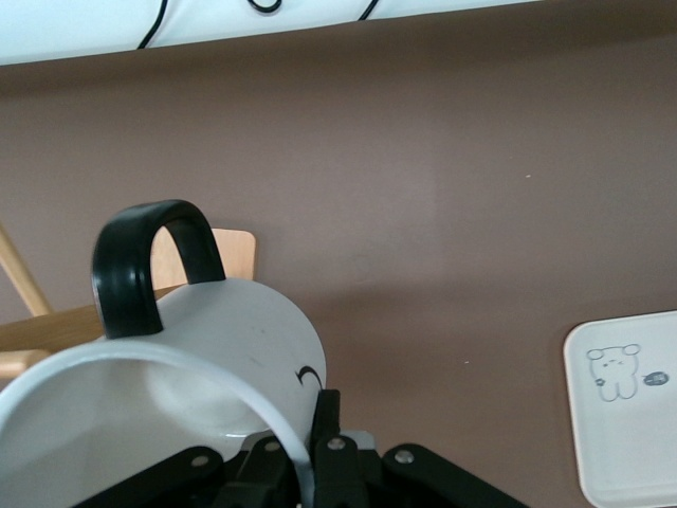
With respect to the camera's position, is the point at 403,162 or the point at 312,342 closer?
the point at 312,342

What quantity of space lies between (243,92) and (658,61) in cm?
47.1

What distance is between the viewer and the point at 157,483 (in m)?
0.100

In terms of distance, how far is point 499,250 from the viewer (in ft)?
1.531

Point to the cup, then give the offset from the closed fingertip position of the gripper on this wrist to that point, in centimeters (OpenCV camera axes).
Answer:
(229,356), offset (-2.0, -3.6, -5.5)

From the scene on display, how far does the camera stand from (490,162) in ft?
1.525

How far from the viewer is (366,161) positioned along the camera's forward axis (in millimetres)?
468

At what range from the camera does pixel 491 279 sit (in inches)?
18.41

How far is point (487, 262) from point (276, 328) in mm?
377

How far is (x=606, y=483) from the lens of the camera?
469 millimetres

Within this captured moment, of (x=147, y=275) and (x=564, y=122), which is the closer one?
(x=147, y=275)

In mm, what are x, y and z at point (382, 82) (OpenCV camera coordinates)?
(46, -202, 467)

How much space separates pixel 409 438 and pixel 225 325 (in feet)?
1.362

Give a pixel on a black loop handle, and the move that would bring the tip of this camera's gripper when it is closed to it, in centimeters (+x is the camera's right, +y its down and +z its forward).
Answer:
(144, 258), offset (-4.2, -6.2, -5.6)

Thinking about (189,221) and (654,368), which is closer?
(189,221)

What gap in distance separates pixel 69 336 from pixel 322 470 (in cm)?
15.1

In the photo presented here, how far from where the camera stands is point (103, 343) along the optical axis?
4.00 inches

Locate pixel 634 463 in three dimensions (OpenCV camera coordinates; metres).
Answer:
(0.337, 0.236, 0.469)

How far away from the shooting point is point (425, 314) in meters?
0.470
